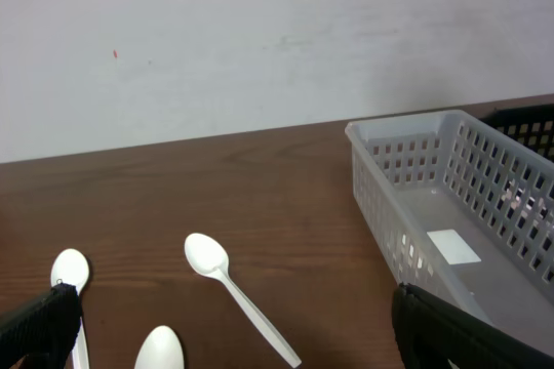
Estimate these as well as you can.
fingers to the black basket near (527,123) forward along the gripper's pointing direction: 271 millimetres
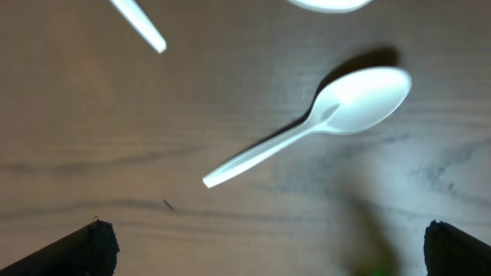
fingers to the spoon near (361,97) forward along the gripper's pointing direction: 121 millimetres
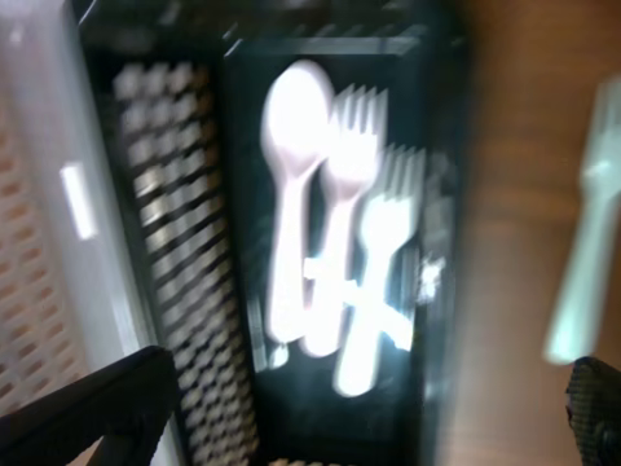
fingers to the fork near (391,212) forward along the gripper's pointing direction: 138 millimetres
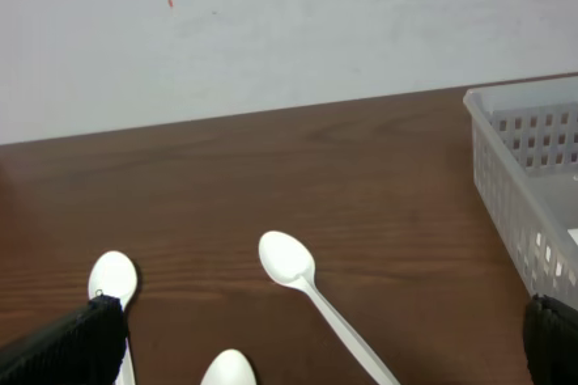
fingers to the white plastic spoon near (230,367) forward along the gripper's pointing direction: 112 millimetres
